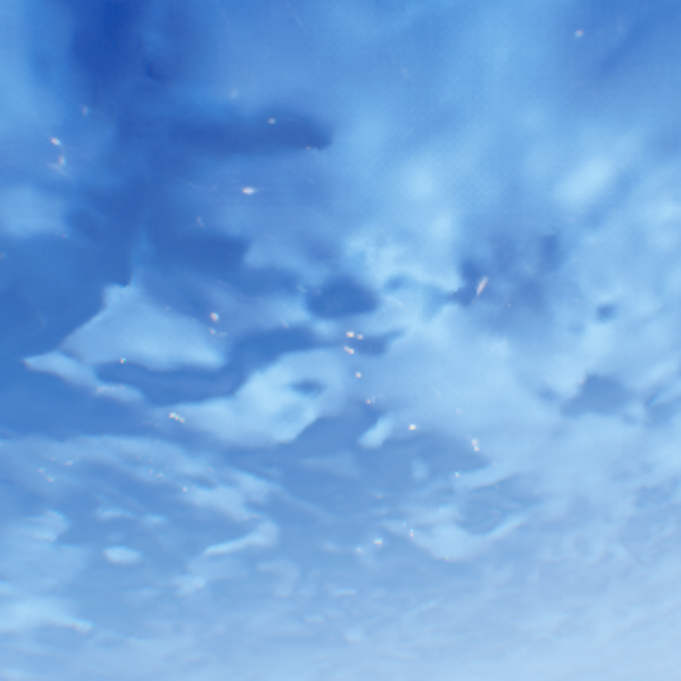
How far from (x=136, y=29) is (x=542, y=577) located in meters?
21.5

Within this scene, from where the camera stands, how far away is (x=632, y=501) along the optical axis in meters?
20.5

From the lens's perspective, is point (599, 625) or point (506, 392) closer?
point (506, 392)

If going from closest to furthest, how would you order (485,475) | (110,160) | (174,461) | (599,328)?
(110,160) → (599,328) → (174,461) → (485,475)

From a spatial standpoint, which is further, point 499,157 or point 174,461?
point 174,461

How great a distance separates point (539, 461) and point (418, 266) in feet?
26.4

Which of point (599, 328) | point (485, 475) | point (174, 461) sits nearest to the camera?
point (599, 328)

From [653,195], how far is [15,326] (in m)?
9.39

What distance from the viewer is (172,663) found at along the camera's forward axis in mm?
25371

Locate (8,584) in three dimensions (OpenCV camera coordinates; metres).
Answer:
(-7.12, 5.13, 18.81)

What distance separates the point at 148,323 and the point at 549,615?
21.7m

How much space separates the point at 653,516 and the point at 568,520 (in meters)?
2.81

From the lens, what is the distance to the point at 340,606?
2362cm

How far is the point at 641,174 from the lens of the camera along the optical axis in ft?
33.5

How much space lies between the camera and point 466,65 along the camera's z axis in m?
8.40

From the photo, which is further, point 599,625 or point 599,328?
point 599,625

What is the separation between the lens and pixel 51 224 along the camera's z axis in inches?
389

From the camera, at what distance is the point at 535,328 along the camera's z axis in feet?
43.1

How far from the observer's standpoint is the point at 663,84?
350 inches

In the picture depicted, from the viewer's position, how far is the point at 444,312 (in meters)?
12.4

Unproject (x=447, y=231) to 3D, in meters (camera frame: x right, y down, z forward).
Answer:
(1.57, -1.61, 10.78)

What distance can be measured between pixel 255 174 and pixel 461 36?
3102mm

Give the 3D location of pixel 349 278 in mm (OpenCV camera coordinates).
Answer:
(186, -979, 11418)
